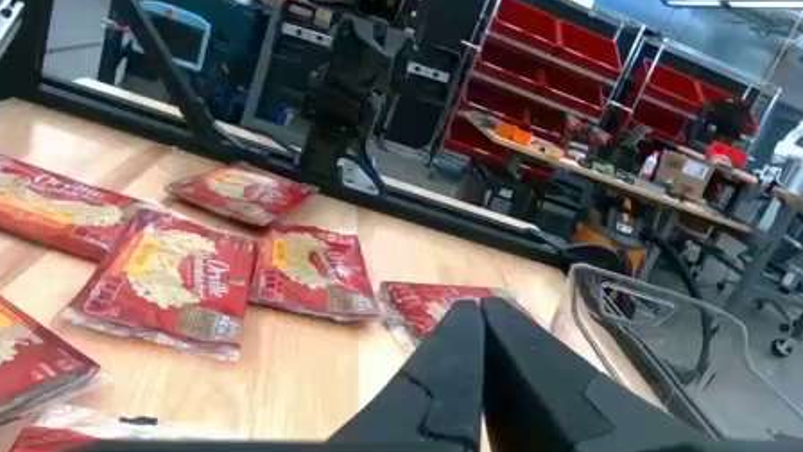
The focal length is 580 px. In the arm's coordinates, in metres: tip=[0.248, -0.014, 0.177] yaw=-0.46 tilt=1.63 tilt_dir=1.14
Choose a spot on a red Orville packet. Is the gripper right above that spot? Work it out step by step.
Red Orville packet: at (43, 207)
Spot straight below the gripper: below the picture
Error right in the picture: about -0.256 m
Error up in the picture: about 0.321 m
Picture right, in the arm's axes = (cos(yaw), sin(yaw)) = (cos(-0.46), sin(-0.46)) = (0.896, -0.444)
Picture up, in the arm's axes = (-sin(yaw), cos(yaw)) = (0.444, 0.896)
Move = error right * picture right + error up * picture up = -0.256 * (0.896, -0.444) + 0.321 * (0.444, 0.896) = (-0.087, 0.401) m
Target = tip + move = (0.248, -0.014) + (-0.087, 0.401) = (0.161, 0.387) m
Length of the move = sqrt((-0.087)^2 + 0.401^2) = 0.410 m
Lined up (within 0.02 m)? 0.410 >= 0.02, so no
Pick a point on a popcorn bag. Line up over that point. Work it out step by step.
Popcorn bag: at (310, 278)
Spot straight below the gripper: below the picture
Error right in the picture: about -0.049 m
Error up in the picture: about 0.356 m
Picture right, in the arm's axes = (cos(yaw), sin(yaw)) = (cos(-0.46), sin(-0.46)) = (0.896, -0.444)
Picture up, in the arm's axes = (-sin(yaw), cos(yaw)) = (0.444, 0.896)
Move = error right * picture right + error up * picture up = -0.049 * (0.896, -0.444) + 0.356 * (0.444, 0.896) = (0.114, 0.341) m
Target = tip + move = (0.248, -0.014) + (0.114, 0.341) = (0.362, 0.327) m
Length of the move = sqrt(0.114^2 + 0.341^2) = 0.360 m
Already lined up (within 0.02 m)? 0.360 >= 0.02, so no
